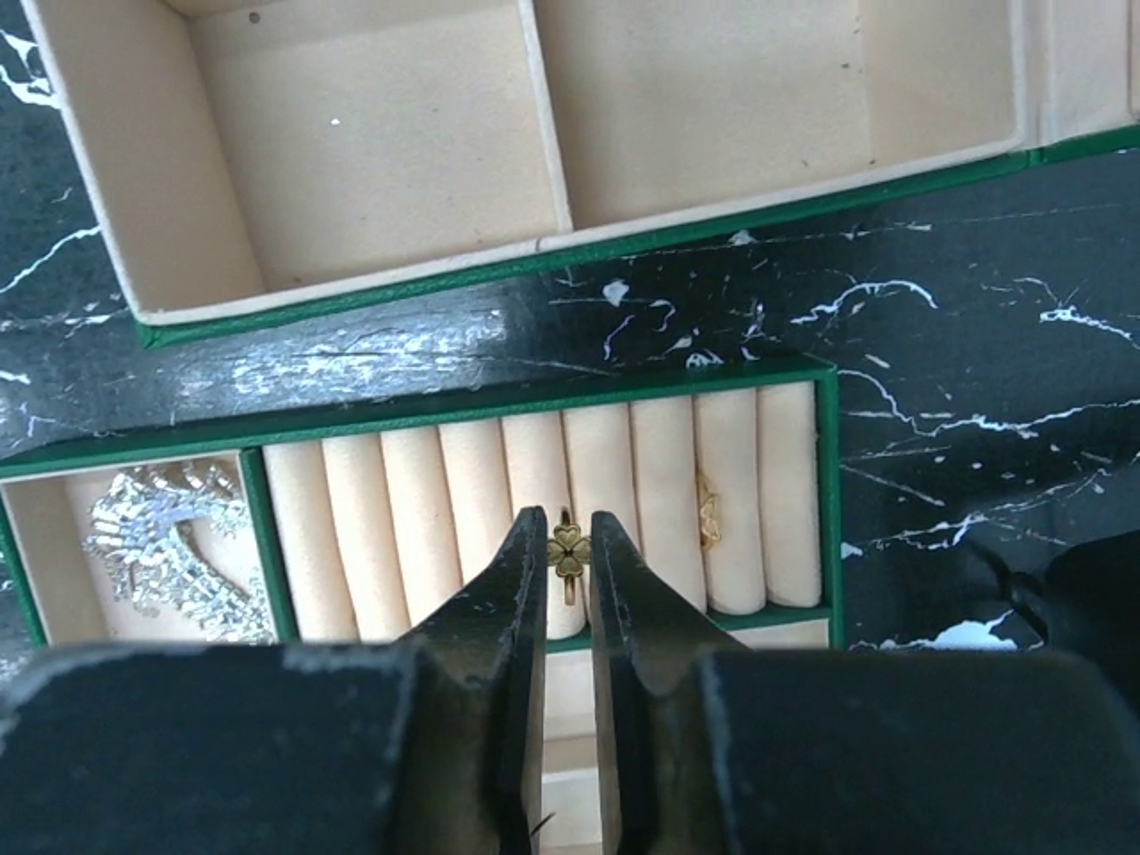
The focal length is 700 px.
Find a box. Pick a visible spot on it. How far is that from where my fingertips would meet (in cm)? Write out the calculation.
Where the fingertips would meet: pixel (568, 526), depth ≈ 14.9 cm
Box: pixel (294, 159), depth ≈ 17.4 cm
Ahead = object depth - fingertip depth = 17.4 - 14.9 = 2.5 cm
Right of the fingertips ≈ -6.9 cm
Down from the fingertips ≈ -8.8 cm
Distance = sqrt(ahead^2 + right^2 + down^2) = sqrt(2.5^2 + (-6.9)^2 + (-8.8)^2) = 11.5 cm
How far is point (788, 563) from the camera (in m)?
0.186
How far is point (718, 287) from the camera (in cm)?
18.9
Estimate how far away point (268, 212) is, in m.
0.176
